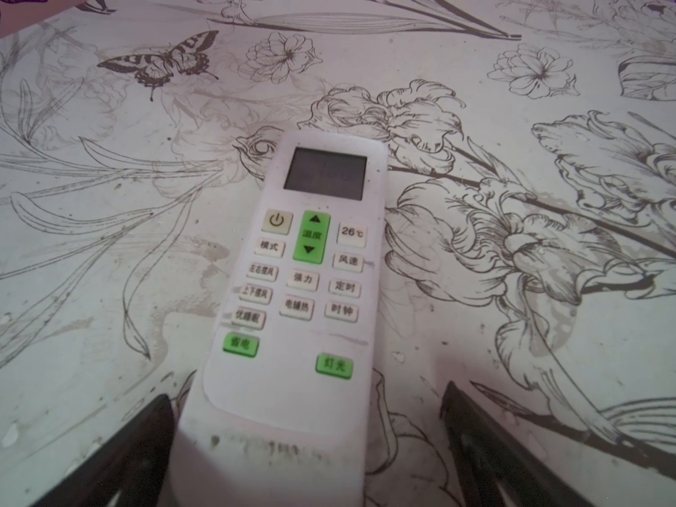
Under 8 cm from the camera, the remote at (305, 285)? Reply YES or NO.
NO
So which is further, pixel (302, 408) or pixel (534, 63)?
pixel (534, 63)
Give the depth of pixel (436, 128) relative to the camera.
17.5 cm
the depth at pixel (570, 249)?
14.1 cm
camera distance: pixel (534, 236) less than pixel (407, 74)? Reply YES or NO.
YES
distance from camera to pixel (205, 199)?
13.9 cm
Could you tell me how far apart pixel (436, 128) and the remote at (305, 285) really are?
12.8 cm
